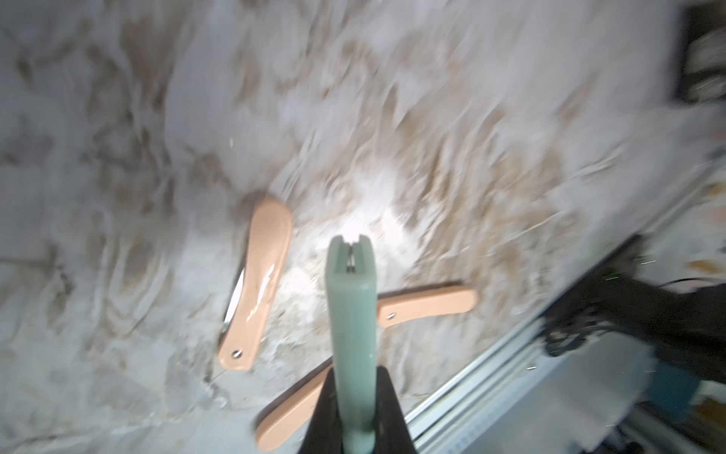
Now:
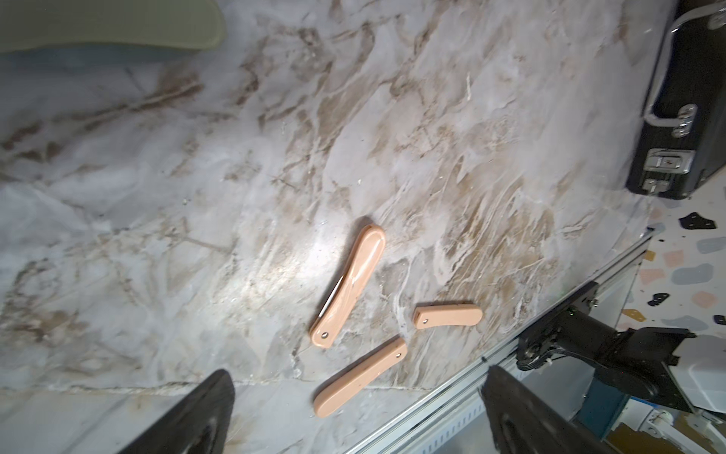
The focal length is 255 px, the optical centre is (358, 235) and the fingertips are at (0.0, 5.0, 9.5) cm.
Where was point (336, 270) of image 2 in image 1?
[233, 269]
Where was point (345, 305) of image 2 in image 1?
[255, 313]
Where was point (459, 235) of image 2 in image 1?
[418, 198]
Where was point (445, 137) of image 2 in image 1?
[357, 62]
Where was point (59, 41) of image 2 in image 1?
out of view
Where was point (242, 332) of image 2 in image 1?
[115, 365]
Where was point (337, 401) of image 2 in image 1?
[285, 429]
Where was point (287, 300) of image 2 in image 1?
[170, 316]
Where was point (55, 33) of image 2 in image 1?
out of view
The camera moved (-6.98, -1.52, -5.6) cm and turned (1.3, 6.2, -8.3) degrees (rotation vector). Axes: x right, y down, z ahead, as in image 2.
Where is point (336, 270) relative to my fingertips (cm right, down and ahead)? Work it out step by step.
Match in image 1: (233, 269)
Lens distortion: small
Corrected for the turn = (233, 269) rotated by (-1.3, -6.2, 8.3) degrees = (192, 256)
Shift in x = 192 - 336 = -144 px
Pixels from centre = 192 - 358 = -166 px
Depth = (focal length * move right - pixels from centre * move ahead) / shift = (255 * (-6.98) - (-166) * (-5.6)) / (-144) = (-1779.9 - 929.6) / (-144) = -2709.5 / (-144) = 18.8 cm
Right of the camera ~ -1.6 cm
Down from the camera ~ 2.4 cm
Offset = (right, down, depth) - fingertips = (-1.6, 2.4, 18.8) - (0.0, 5.0, 9.5) = (-1.6, -2.6, 9.3) cm
Between the fingers? no
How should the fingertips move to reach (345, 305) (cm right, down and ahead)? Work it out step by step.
Match in image 1: (255, 313)
Lens distortion: small
Corrected for the turn = (255, 313) rotated by (-1.3, -6.2, 8.3) degrees = (209, 305)
Shift in x = 209 - 345 = -136 px
Pixels from centre = 209 - 358 = -149 px
Depth = (focal length * move right - pixels from centre * move ahead) / shift = (255 * (-6.98) - (-149) * (-5.6)) / (-136) = (-1779.9 - 834.4) / (-136) = -2614.3 / (-136) = 19.2 cm
Right of the camera ~ -1.0 cm
Down from the camera ~ 4.9 cm
Offset = (right, down, depth) - fingertips = (-1.0, 4.9, 19.2) - (0.0, 5.0, 9.5) = (-1.0, -0.1, 9.7) cm
Between the fingers? no
